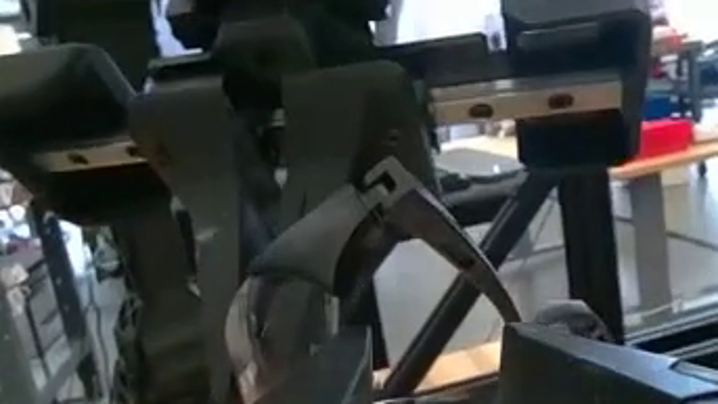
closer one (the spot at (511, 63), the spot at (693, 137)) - The spot at (511, 63)
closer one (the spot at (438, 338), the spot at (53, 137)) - The spot at (53, 137)
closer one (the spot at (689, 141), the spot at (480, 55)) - The spot at (480, 55)
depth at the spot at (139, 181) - 22.5cm
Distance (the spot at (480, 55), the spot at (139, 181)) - 11.8cm
